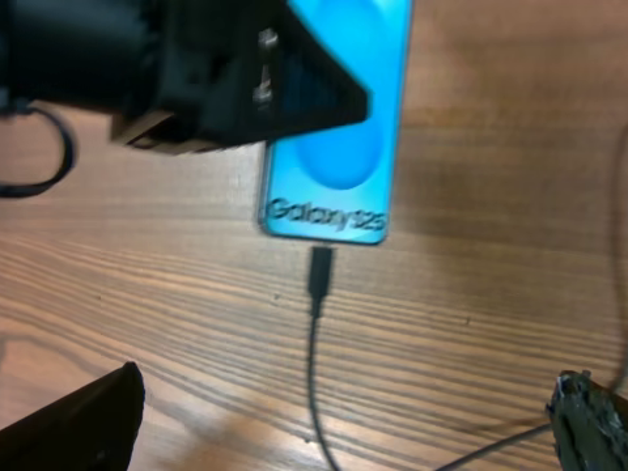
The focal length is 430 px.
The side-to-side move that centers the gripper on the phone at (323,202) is 0.012 m left.
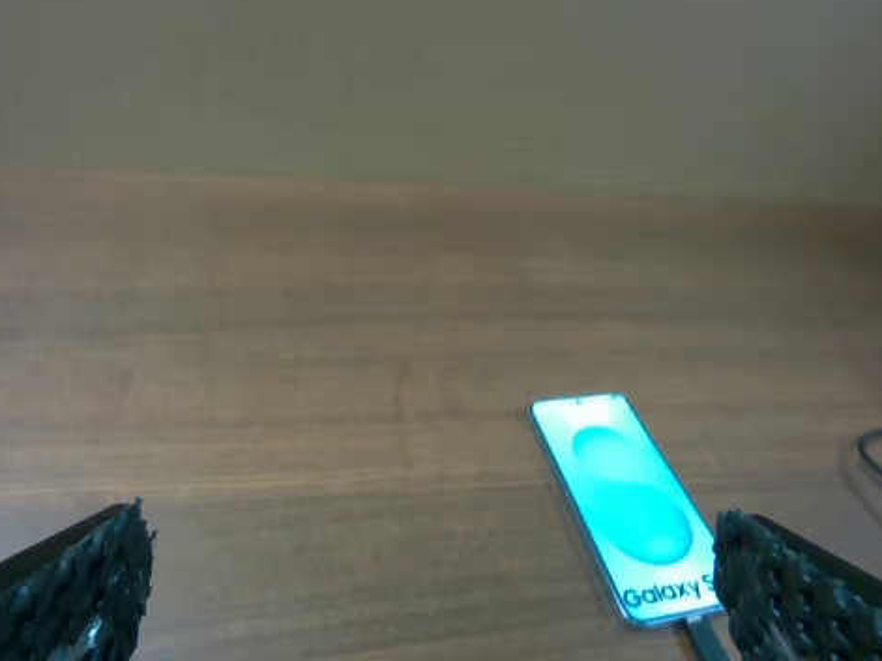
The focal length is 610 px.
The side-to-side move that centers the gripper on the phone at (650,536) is 0.110 m right.
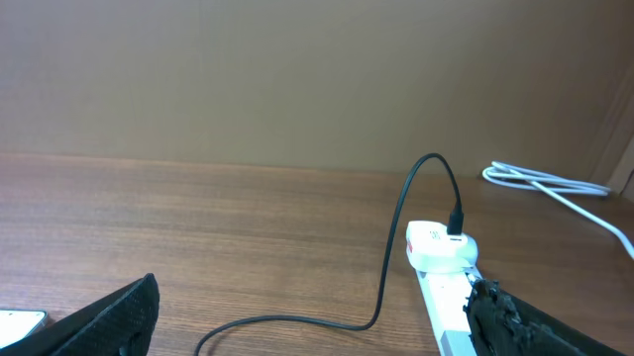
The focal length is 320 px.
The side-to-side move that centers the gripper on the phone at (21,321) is 0.266 m left.
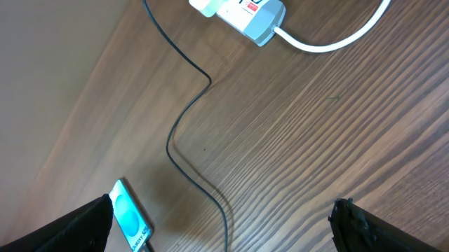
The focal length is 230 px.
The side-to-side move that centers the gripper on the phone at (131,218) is 0.182 m left.
